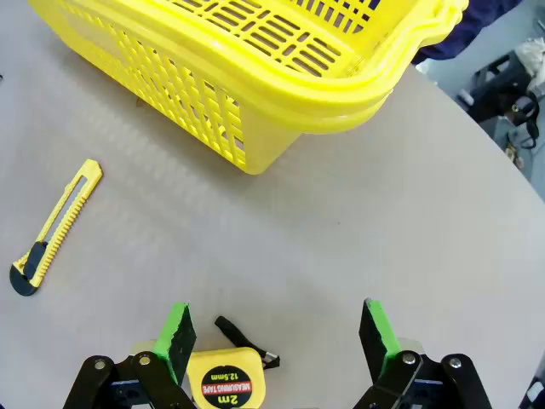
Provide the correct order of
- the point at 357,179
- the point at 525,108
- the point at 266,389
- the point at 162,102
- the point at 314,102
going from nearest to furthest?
the point at 314,102 → the point at 162,102 → the point at 266,389 → the point at 357,179 → the point at 525,108

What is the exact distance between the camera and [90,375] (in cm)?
7.8

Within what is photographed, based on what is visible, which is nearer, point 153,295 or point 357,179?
point 153,295

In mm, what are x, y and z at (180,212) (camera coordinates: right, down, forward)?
(-76, 0, 251)

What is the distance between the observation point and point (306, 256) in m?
0.258

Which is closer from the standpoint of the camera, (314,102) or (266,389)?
(314,102)

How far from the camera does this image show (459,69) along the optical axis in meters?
1.532

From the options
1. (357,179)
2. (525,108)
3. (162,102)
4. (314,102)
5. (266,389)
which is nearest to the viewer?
(314,102)

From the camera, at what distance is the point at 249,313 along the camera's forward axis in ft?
0.797

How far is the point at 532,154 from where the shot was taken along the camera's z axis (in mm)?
929

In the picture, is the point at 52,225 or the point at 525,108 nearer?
the point at 52,225

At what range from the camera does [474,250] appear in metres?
0.284

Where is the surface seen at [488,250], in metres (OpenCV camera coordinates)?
(0.242, 0.042, 0.287)

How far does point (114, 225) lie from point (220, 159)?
109 millimetres

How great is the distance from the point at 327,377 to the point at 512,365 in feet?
0.844

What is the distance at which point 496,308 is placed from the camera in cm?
27.6

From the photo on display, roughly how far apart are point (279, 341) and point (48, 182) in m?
0.257

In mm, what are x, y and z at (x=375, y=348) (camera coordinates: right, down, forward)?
(40, 53, 108)

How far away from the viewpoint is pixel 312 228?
263mm

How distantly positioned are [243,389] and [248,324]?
5.4 cm

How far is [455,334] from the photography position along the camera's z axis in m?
0.263

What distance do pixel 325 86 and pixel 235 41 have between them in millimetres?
26

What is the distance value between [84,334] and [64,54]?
0.991 feet
